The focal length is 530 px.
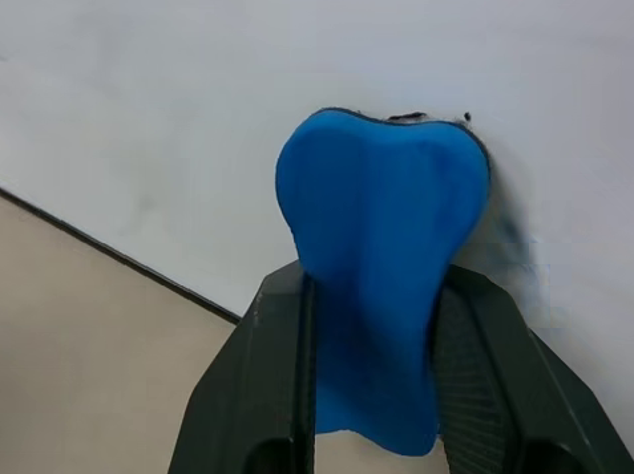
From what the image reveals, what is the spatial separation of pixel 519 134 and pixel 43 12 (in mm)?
100

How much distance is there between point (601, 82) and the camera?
0.070 meters

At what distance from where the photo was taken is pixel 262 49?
9.0cm

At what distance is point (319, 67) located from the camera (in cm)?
8.7

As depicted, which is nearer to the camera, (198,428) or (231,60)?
(198,428)

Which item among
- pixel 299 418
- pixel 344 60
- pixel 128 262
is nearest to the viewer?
pixel 299 418

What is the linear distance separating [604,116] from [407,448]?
2.68 inches

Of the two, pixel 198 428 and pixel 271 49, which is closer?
pixel 198 428

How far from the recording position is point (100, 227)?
145 millimetres

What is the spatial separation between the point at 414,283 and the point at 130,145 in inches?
2.92

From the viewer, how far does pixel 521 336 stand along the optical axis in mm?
73

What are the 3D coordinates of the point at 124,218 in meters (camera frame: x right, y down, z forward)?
(-0.051, -0.005, 0.137)

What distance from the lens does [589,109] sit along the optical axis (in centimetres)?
7.2

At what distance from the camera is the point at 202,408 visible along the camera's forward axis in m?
0.065

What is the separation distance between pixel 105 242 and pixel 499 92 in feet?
0.378

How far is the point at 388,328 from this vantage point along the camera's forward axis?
3.55 inches

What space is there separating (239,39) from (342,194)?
34mm

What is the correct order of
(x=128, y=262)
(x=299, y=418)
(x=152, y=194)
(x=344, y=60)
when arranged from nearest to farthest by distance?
(x=299, y=418), (x=344, y=60), (x=152, y=194), (x=128, y=262)

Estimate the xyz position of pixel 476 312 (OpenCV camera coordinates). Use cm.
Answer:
(2.4, 1.1, 7.9)

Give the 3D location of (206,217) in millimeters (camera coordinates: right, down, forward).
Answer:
(-25, -5, 120)

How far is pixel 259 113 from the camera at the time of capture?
9.7cm

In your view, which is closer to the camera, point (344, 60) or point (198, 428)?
point (198, 428)

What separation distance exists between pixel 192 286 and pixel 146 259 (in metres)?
0.016
